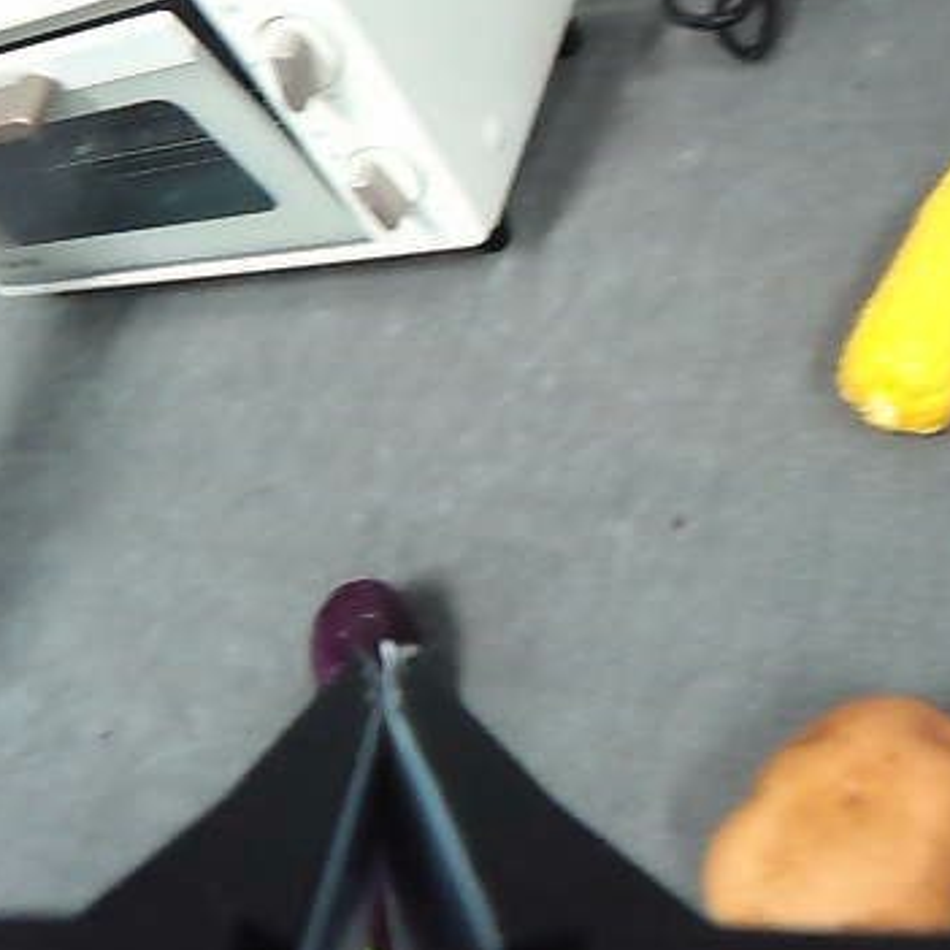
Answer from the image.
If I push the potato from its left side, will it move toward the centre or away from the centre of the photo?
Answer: away from the centre
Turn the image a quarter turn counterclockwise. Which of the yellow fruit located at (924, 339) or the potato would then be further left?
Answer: the yellow fruit
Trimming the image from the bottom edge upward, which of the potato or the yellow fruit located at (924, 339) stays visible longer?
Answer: the yellow fruit
